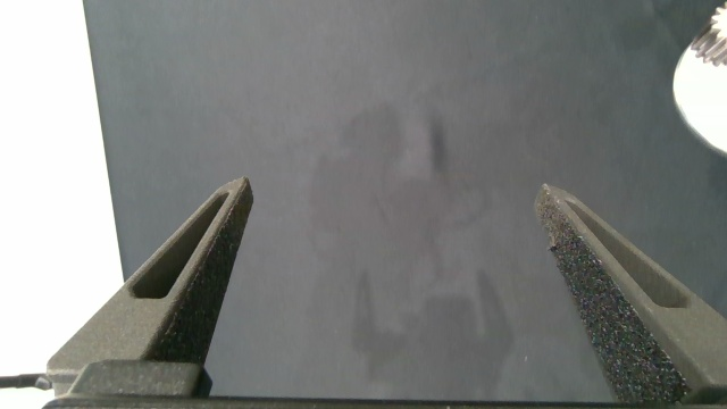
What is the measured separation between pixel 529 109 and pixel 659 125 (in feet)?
0.36

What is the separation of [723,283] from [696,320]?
307mm

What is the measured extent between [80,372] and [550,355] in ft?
1.07

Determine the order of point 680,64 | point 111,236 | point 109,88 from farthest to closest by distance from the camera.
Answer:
1. point 109,88
2. point 111,236
3. point 680,64

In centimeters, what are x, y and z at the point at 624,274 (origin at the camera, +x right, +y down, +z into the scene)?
(6.2, 1.7, 8.6)

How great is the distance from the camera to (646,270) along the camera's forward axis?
0.09m

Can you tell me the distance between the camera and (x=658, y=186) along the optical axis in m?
0.31

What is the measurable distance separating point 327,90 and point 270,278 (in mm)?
202

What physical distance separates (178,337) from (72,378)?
0.058 feet

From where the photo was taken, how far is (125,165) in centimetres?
41.0

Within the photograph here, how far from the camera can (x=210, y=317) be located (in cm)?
9.0

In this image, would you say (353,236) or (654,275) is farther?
(353,236)

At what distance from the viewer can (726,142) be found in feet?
1.01

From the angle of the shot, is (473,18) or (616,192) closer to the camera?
(616,192)

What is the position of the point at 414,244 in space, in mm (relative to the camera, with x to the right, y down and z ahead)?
(47, 37, 338)

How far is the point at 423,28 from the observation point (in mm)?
387

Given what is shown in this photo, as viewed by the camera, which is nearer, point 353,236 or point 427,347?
point 427,347

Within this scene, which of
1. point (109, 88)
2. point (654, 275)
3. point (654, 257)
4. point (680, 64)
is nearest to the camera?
point (654, 275)

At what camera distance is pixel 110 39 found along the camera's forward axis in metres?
0.46

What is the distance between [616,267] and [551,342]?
253 mm

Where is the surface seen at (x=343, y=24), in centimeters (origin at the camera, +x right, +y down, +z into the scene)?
(-2.2, -19.8, 40.5)

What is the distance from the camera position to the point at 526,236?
0.32 meters

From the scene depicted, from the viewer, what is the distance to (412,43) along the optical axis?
38.5 cm
